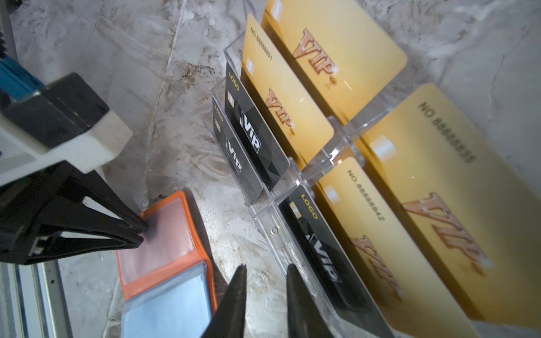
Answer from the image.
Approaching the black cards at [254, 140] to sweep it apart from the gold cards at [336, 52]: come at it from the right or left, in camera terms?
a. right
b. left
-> a
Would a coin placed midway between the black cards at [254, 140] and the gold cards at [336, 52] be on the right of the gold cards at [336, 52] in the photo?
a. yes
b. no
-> b
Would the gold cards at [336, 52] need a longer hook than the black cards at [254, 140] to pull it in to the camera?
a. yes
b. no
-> b
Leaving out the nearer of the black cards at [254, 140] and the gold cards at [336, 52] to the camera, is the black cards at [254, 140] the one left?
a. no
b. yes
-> b
